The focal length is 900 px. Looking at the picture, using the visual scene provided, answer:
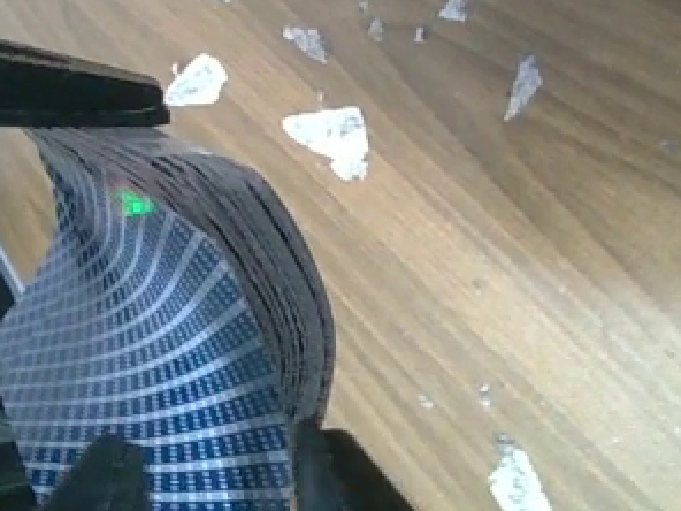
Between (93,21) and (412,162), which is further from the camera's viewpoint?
(93,21)

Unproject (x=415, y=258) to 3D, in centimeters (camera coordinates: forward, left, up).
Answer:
(21.3, -1.7, 0.0)

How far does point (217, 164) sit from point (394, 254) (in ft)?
0.39

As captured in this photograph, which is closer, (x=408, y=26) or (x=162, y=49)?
(x=408, y=26)

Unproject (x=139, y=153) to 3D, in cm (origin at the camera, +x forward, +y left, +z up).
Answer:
(10.5, 2.4, 1.2)

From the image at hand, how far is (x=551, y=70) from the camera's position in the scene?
18.0 centimetres

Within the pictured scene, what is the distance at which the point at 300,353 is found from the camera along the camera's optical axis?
109mm

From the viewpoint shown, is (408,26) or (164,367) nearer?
(164,367)

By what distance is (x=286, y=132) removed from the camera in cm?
24.4

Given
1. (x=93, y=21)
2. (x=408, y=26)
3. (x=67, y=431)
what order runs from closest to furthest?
(x=67, y=431) → (x=408, y=26) → (x=93, y=21)

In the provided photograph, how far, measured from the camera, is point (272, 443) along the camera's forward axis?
0.348 feet

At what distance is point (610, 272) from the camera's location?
0.18 meters

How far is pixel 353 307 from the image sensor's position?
0.762 feet

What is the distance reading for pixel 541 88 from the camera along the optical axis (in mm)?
182

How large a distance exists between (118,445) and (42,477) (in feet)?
0.16

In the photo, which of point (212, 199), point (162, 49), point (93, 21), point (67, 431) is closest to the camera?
point (212, 199)

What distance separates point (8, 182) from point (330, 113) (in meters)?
0.23

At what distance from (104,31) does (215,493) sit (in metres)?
0.25

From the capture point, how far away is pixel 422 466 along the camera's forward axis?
22.0cm

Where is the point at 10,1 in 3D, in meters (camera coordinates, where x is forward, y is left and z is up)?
(0.383, 0.148, 0.114)

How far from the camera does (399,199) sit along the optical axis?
215 millimetres

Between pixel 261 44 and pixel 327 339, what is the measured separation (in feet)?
0.50

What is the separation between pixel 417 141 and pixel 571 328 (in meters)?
0.05
